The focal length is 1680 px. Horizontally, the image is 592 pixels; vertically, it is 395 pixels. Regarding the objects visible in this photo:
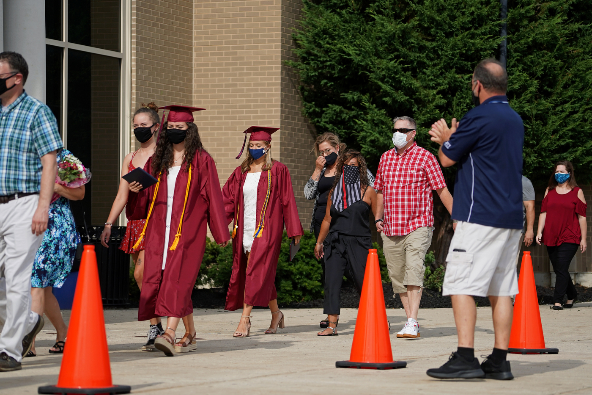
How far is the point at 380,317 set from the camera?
12.5m

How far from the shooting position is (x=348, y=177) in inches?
739

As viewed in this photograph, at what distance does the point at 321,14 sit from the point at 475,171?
1884 centimetres

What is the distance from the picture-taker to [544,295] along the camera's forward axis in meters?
28.9

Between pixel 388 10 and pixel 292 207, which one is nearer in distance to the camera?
pixel 292 207

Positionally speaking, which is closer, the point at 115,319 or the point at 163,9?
the point at 115,319

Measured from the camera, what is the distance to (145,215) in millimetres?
14914

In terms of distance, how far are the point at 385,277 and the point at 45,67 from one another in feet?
32.1

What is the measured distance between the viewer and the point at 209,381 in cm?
1113

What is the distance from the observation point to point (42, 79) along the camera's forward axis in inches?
850

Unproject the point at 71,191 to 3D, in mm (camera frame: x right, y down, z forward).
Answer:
(-1856, -52, 13898)

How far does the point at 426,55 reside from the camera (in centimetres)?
2828

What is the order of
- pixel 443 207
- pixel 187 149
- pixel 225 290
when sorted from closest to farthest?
1. pixel 187 149
2. pixel 225 290
3. pixel 443 207

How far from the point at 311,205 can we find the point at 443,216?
10.4ft

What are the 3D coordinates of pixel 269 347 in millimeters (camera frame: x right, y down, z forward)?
(-247, 1383, 15508)

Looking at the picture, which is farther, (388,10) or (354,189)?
(388,10)

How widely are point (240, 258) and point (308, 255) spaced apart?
851 centimetres

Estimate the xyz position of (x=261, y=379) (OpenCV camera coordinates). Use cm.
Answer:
(-24, 123, 1141)

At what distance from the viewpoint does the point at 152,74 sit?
95.2 feet

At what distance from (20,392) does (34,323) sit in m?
2.26

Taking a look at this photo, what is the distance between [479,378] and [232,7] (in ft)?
63.9

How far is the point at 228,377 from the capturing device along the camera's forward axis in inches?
453

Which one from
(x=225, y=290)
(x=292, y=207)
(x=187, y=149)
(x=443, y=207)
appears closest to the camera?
(x=187, y=149)
